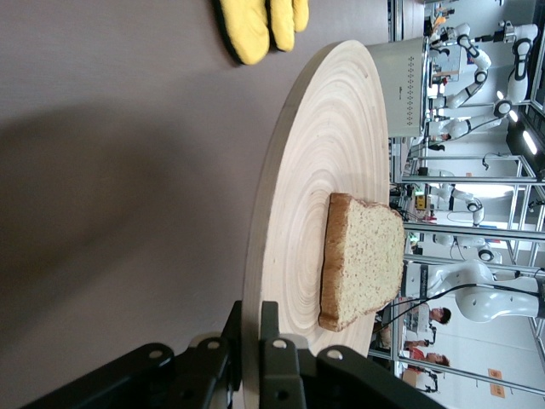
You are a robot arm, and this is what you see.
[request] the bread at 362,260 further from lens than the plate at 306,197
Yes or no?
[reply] Yes.
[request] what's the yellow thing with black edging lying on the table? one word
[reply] glove
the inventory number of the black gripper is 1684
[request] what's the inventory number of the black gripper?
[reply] it's 1684
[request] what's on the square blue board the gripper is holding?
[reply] the board is round and pale wood, with a bread slice on it
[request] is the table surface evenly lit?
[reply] no, there's a soft dark shadow across part of it.
